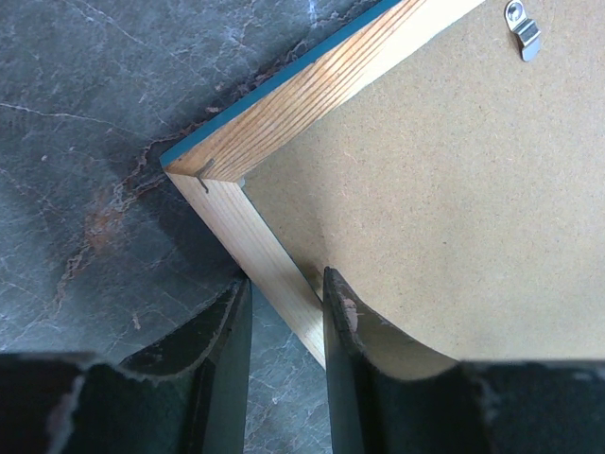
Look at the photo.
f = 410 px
which of the spot at x=456, y=17 and the spot at x=421, y=231 does the camera see from farther away
A: the spot at x=421, y=231
B: the spot at x=456, y=17

A: the spot at x=421, y=231

Please verify whether the lens is less than 200 millimetres from the spot at x=152, y=292.
A: No
B: Yes

B: Yes

how far apart the spot at x=421, y=191 and the spot at x=152, y=292
A: 106 millimetres
B: 52 millimetres
C: 442 millimetres
D: 216 millimetres

A: 106 millimetres

What is the Euclidean distance between the spot at x=510, y=183 and the spot at x=421, y=231?
A: 45 millimetres
B: 22 millimetres

A: 45 millimetres

